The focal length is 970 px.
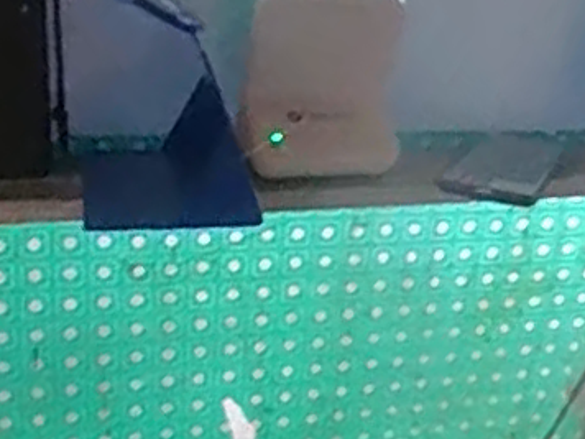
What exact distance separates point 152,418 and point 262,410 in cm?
10.4

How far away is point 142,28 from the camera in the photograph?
76.9cm

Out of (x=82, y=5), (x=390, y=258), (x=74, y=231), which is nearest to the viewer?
(x=82, y=5)

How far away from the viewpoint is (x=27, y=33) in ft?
2.366

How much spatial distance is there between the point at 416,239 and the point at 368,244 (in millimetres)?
47

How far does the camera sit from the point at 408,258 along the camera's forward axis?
2.997ft

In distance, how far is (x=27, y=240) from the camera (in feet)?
2.629

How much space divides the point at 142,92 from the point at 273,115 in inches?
4.53

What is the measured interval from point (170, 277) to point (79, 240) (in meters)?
0.085

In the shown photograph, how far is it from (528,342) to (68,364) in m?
0.454

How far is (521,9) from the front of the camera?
2.914 feet

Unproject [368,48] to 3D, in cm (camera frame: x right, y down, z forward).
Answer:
(5.9, -13.2, 74.7)

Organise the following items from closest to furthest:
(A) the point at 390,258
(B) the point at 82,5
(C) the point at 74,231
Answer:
(B) the point at 82,5
(C) the point at 74,231
(A) the point at 390,258

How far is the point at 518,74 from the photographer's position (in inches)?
36.20

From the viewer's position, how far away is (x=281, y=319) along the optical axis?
2.975ft

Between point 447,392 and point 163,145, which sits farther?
point 447,392

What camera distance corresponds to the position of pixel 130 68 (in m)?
0.778

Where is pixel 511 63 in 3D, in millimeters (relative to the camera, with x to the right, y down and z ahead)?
(209, -149, 917)

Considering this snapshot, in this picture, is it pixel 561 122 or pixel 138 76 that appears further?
pixel 561 122

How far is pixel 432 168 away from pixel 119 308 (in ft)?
0.986

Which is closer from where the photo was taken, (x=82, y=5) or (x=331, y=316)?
(x=82, y=5)

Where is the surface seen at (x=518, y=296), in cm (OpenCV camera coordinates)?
(22.6, 7.7, 96.3)

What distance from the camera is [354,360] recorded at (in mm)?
943
